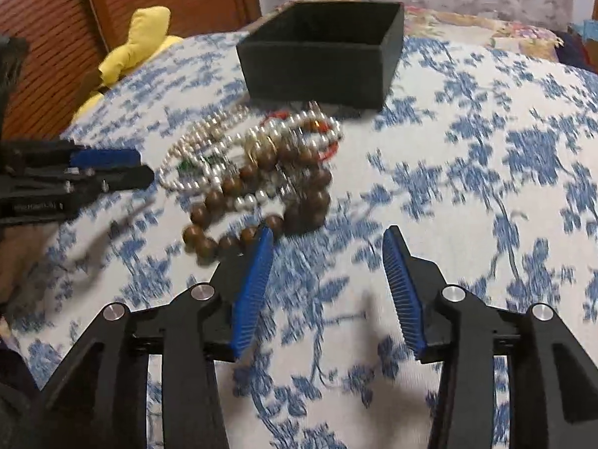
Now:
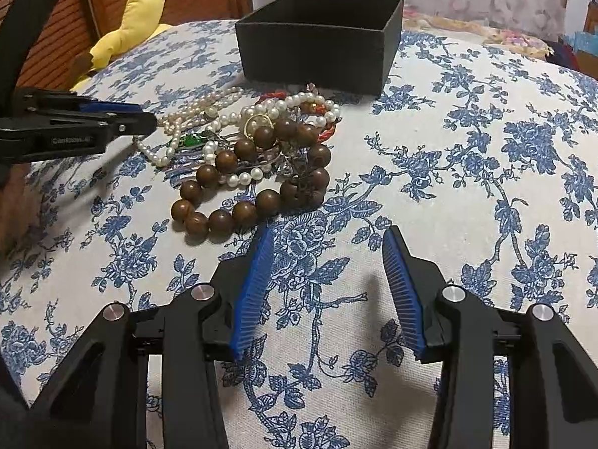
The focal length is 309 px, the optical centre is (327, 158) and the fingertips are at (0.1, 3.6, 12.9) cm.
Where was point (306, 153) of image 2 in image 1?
[308, 175]
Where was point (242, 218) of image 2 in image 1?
[248, 241]
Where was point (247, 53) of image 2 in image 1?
[250, 73]
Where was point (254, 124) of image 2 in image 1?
[258, 147]
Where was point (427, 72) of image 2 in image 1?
[430, 81]
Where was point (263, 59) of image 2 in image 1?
[265, 79]
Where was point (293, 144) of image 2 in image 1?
[296, 166]
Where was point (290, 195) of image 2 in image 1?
[293, 217]
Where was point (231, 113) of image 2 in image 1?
[237, 133]
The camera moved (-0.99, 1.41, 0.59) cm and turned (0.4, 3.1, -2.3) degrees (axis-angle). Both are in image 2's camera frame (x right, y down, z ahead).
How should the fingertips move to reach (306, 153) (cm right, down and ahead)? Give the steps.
In image 1: (308, 175)
Lens distortion: small
With the camera's turn undone = (308, 175) rotated by (-0.4, -3.1, 2.3) degrees = (290, 176)
Shift in y = 176 - 153 = 23 px
Pixels from centre = 176 - 158 = 18 px
Depth = (focal length * move down - pixels from centre * move ahead) / shift = (309 * 1.41 - 18 * 0.59) / 23 = (435.69 - 10.62) / 23 = 425.07 / 23 = 18.5 cm
Right of the camera = (x - centre x) * depth / focal length = (306 - 327) * 18.5 / 309 = -1.3 cm
Down from the camera = (y - centre y) * depth / focal length = (153 - 158) * 18.5 / 309 = -0.3 cm
Offset = (right, down, depth) - fingertips = (-1.3, -0.3, 18.5) - (0.1, 3.6, 12.9) = (-1.4, -3.9, 5.6) cm
Between the fingers? no
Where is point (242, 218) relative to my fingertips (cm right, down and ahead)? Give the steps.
In image 1: (248, 241)
Lens distortion: too large to triangulate
Estimated depth: about 15.1 cm
Right of the camera: about -4.4 cm
Down from the camera: about 3.0 cm
Offset = (right, down, depth) - fingertips = (-4.4, 3.0, 15.1) - (0.1, 3.6, 12.9) = (-4.5, -0.6, 2.2) cm
Between the fingers? no
